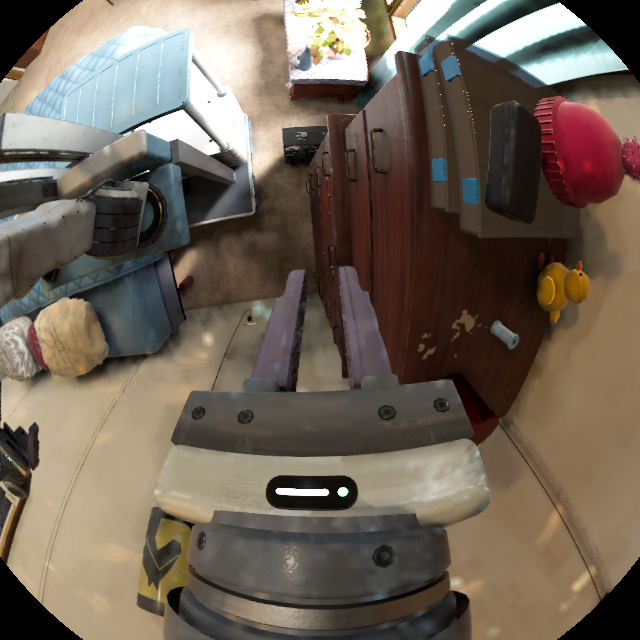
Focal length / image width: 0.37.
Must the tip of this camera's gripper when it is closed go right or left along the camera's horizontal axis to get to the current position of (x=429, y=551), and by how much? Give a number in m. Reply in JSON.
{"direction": "right", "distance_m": 0.017}

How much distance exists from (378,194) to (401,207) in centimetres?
10.4

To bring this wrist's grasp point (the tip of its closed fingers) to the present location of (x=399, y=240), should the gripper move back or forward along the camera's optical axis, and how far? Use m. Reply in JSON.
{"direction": "forward", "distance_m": 0.199}

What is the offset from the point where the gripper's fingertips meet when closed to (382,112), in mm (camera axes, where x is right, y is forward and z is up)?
(105, 128, 329)

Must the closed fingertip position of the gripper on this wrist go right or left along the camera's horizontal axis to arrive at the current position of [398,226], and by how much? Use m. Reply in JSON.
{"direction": "right", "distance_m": 0.126}

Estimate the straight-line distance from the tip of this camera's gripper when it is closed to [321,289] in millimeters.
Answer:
1284

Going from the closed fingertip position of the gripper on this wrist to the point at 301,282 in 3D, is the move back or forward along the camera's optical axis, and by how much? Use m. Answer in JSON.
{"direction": "back", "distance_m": 0.021}

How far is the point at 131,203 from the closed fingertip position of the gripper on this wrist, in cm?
31.8

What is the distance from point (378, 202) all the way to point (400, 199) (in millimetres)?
100

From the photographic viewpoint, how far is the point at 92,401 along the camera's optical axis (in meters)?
0.817

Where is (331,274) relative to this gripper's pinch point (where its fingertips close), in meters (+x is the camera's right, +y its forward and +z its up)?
(0.045, 0.795, 0.156)

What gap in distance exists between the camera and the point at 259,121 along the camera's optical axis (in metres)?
1.208

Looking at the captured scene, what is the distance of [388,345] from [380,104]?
0.475 meters

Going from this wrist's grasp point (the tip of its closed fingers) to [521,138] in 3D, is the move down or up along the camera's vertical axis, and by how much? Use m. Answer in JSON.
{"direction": "up", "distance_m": 0.160}

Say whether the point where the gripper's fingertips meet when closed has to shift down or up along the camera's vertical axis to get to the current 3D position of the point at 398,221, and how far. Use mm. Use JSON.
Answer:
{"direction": "up", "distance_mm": 132}

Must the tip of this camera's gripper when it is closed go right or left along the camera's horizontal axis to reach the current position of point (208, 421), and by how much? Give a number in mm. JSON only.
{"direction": "left", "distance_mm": 33}

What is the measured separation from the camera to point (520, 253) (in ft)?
1.089

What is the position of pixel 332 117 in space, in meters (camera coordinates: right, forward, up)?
(0.035, 0.507, 0.571)

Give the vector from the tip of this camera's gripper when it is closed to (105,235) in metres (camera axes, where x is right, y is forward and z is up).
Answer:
(-0.307, 0.063, 0.092)

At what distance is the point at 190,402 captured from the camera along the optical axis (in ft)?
0.205
